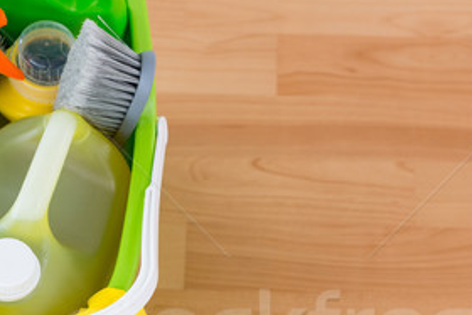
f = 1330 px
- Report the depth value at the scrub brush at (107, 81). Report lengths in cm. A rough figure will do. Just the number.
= 108
